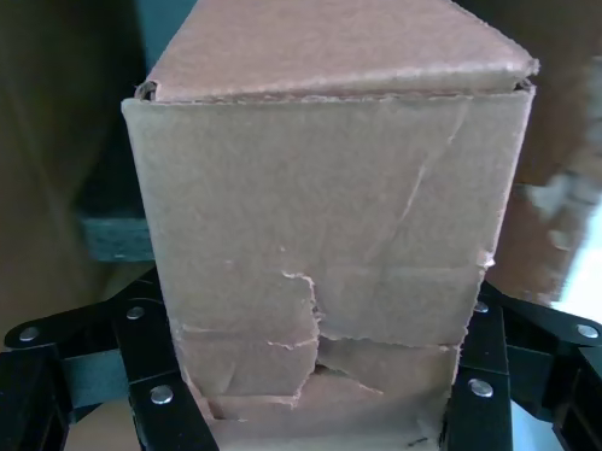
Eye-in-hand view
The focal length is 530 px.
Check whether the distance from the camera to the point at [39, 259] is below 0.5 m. yes
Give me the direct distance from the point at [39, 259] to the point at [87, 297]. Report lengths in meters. 0.085
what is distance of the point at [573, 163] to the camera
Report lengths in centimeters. 20.5
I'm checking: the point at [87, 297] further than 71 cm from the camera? no
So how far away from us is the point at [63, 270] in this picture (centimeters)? 38.5
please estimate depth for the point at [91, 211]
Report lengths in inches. 15.6
